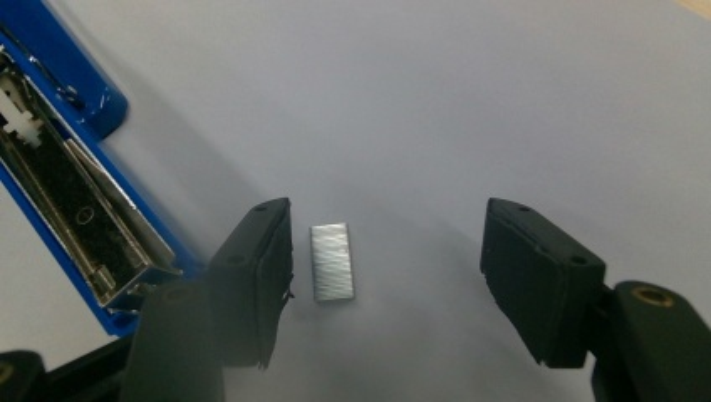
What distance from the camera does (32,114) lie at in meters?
0.107

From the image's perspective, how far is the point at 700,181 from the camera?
0.407 ft

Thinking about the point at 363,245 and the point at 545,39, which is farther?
the point at 545,39

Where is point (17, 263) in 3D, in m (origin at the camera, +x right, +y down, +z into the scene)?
(-0.119, 0.022, 0.127)

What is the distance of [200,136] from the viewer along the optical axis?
0.459 ft

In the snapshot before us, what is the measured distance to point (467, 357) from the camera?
4.42 inches

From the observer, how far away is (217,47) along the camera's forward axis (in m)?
0.152

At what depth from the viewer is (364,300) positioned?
0.119 m

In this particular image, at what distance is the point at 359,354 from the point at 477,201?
6.4 centimetres

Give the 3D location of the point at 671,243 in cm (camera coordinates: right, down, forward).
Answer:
(10.4, 1.4, 11.8)

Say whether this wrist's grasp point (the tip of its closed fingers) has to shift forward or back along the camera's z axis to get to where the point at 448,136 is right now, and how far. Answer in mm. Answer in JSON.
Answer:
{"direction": "forward", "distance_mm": 22}

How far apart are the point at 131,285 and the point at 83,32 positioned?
137 millimetres

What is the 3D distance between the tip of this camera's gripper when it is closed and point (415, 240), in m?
0.018

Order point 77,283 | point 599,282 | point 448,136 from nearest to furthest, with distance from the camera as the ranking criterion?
point 599,282
point 77,283
point 448,136

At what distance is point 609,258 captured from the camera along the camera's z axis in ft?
0.389

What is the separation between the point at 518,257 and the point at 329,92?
3.76 inches

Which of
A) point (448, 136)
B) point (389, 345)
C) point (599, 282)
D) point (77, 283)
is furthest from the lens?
point (448, 136)

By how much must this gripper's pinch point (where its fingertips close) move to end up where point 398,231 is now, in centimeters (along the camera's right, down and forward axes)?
(0.6, 0.4, 1.3)

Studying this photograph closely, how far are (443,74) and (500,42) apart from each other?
2.8 cm

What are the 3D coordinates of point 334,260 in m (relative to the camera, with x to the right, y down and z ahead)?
(-0.007, 0.020, 0.121)

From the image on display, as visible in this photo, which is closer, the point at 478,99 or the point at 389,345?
the point at 389,345

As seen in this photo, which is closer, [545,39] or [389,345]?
[389,345]

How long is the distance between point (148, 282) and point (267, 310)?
34 mm

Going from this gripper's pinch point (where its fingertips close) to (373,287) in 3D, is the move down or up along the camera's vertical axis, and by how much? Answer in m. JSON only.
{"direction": "down", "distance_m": 0.022}

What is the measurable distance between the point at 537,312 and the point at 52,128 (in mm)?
136

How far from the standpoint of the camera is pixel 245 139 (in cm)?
13.8

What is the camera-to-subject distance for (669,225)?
4.73 inches
